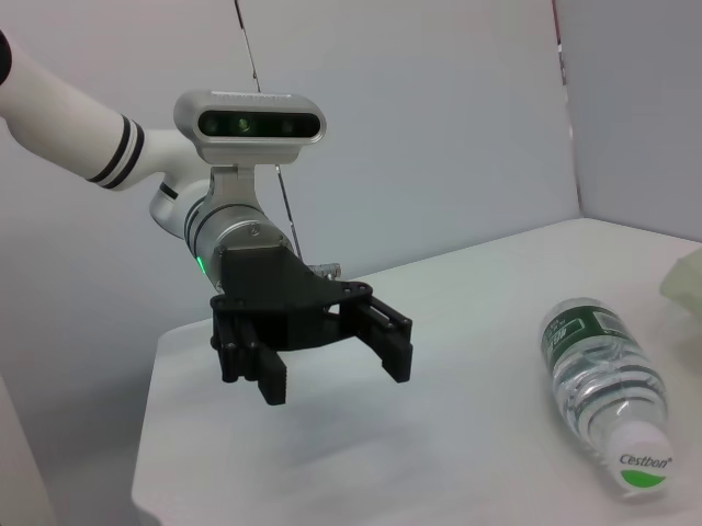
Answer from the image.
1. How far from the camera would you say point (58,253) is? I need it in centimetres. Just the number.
81.1
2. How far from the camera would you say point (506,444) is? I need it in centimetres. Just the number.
42.5
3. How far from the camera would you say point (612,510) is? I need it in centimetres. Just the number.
34.5
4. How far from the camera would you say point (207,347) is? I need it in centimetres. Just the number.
73.9
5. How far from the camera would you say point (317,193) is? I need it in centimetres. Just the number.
86.8
